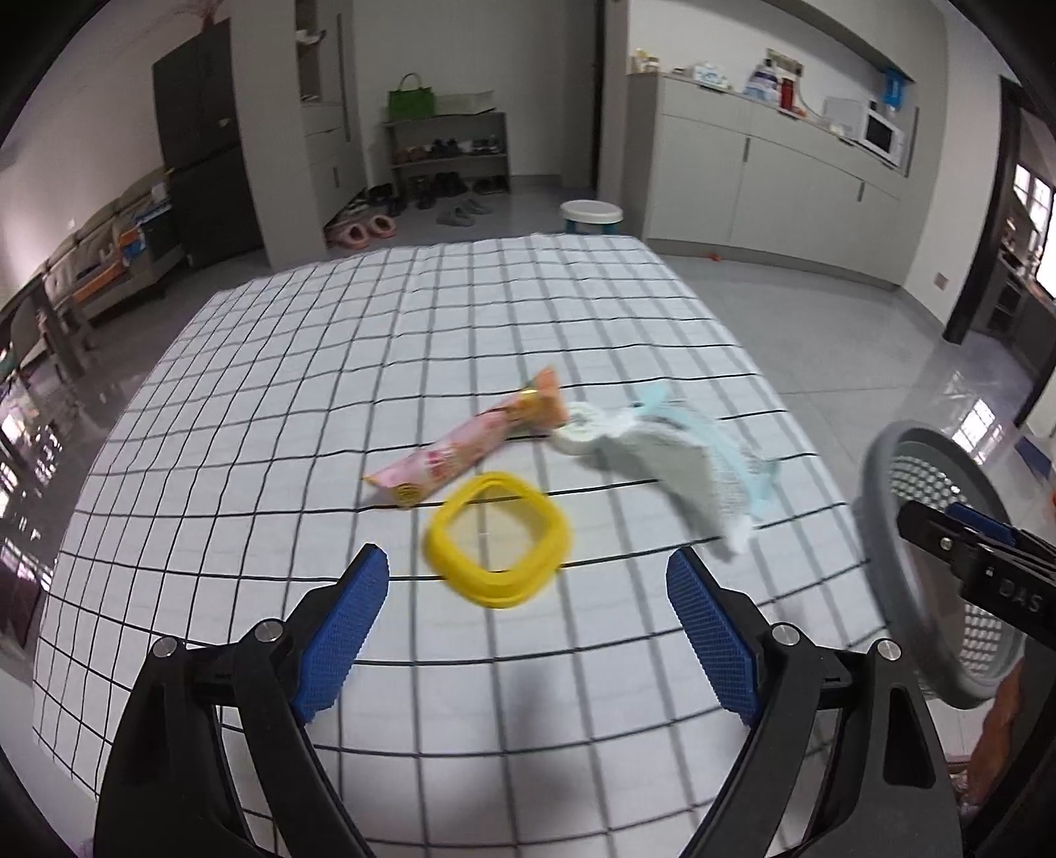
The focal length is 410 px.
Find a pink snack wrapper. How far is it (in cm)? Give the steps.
Position in the image: (412, 478)
Edge pixels: (391, 494), (559, 393)
Size in pixels = √((559 − 391)² + (494 − 393)²) = 196 px
True size ≈ 11.4 cm
Distance from the camera = focal length × true size ÷ size in pixels = 410 × 11.4 ÷ 196 = 23.8 cm
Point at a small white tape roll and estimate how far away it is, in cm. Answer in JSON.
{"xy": [573, 439], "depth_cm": 25.4}
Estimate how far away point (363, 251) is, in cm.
169.5
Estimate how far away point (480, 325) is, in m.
0.364
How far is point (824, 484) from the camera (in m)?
0.233
